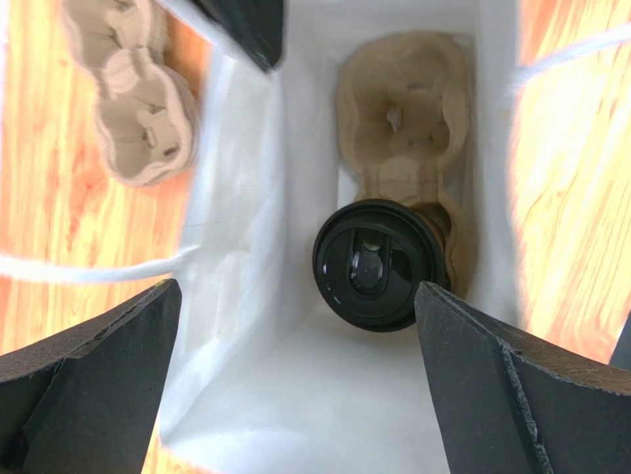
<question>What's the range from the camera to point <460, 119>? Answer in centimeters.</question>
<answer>30.7 cm</answer>
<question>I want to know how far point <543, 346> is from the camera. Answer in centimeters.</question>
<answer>9.4 cm</answer>
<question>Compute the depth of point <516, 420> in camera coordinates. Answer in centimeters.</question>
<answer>8.2 cm</answer>
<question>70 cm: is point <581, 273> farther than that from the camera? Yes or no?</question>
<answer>No</answer>
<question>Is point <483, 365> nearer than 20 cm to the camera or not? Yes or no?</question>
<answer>Yes</answer>
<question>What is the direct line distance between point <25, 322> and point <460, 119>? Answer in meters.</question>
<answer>0.596 m</answer>
